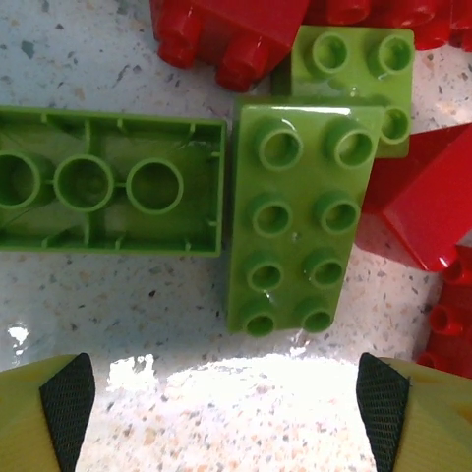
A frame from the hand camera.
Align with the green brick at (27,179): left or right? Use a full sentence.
The side of the gripper that the green brick at (27,179) is on is the left.
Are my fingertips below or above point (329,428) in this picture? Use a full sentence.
The fingertips appear above point (329,428) in the picture.
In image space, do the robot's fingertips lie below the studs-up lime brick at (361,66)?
Yes.
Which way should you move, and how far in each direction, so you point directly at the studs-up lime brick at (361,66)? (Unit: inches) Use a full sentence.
Before approaching the studs-up lime brick at (361,66), the arm must first move 1.3 inches to the right and 2.7 inches up.
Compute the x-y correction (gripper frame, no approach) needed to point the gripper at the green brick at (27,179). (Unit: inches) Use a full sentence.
To line the gripper up with the green brick at (27,179) in its own frame, it should move 2.0 inches to the left and 1.6 inches up.
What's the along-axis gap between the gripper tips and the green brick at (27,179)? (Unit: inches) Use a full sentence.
The forward distance from the fingertips along the tool axis to the green brick at (27,179) is 1.0 inches.
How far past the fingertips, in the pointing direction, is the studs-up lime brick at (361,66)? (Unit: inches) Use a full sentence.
Along the tool axis, the studs-up lime brick at (361,66) sits beyond the tool tip by 1.3 inches.
